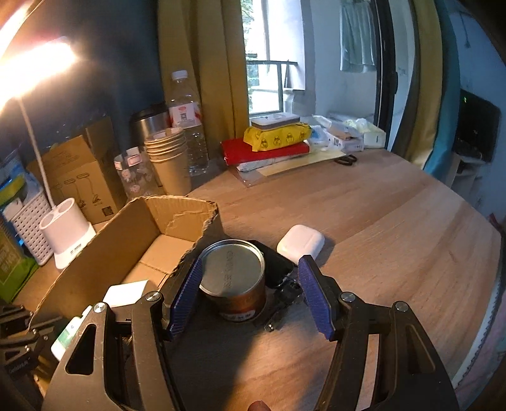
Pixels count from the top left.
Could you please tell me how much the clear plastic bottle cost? Sorry, the photo can't show its price.
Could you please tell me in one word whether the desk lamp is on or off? On
How wide is the white earbud case located at (300, 242), so I know how far to open the claw (centimetres)? Number only. 4.5
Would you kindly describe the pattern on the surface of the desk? A light brown wood grain
Of the round tin located at (234, 281) and the wooden table located at (379, 221), which sits deeper in the scene? wooden table
